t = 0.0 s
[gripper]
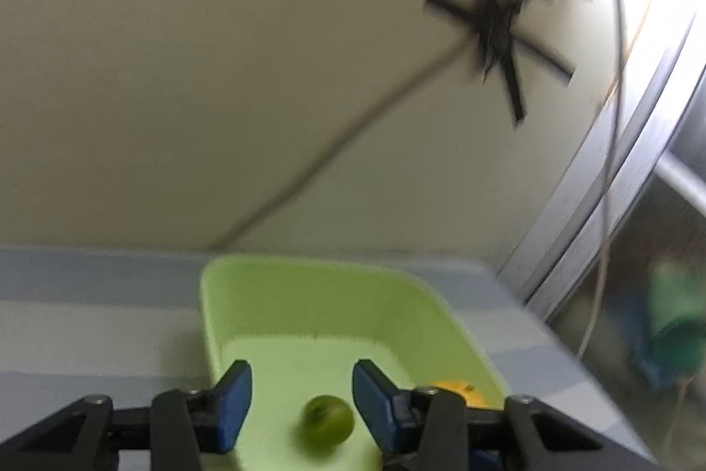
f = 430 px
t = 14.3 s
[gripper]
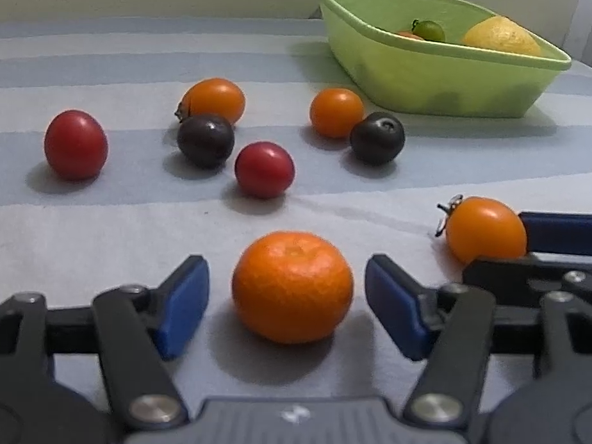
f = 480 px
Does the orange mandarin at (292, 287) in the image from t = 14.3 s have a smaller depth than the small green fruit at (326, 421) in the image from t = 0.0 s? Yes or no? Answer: yes
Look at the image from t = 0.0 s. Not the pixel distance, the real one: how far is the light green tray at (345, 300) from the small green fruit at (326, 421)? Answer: approximately 10.6 cm
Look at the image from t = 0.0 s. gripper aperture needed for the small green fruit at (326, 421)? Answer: approximately 2.9 cm
